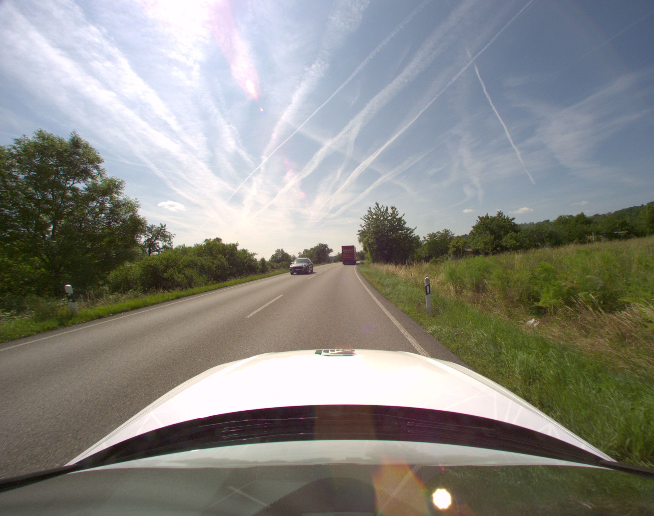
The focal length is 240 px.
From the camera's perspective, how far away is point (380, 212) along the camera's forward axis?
35.6m

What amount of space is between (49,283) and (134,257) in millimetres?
4430

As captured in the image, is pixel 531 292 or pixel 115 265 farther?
pixel 115 265

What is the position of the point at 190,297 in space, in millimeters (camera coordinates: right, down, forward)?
(-5883, 1675, 10760)

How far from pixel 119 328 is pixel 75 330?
34.9 inches

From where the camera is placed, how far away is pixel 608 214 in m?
60.1

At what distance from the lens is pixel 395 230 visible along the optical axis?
33.7 metres

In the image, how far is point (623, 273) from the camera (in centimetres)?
549

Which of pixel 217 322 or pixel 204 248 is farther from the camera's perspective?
pixel 204 248

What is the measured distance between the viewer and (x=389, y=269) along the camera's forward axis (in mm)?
18952

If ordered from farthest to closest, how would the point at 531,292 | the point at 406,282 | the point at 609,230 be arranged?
the point at 609,230 > the point at 406,282 > the point at 531,292

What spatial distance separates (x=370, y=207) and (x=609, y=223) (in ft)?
189

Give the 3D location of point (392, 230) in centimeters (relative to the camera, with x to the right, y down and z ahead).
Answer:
(916, -379, 3392)

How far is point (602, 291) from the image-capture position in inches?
212

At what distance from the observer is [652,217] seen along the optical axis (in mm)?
59595

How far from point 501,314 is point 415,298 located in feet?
7.74

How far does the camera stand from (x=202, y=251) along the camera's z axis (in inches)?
1027

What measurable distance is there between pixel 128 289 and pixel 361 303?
80.0ft

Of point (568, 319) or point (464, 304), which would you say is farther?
point (464, 304)

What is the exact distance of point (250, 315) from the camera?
6.59 meters

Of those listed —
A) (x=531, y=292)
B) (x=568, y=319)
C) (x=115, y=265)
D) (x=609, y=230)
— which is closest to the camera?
(x=568, y=319)

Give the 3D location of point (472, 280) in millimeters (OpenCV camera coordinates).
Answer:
(5095, 776, 8448)

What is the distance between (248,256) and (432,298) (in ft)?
87.5
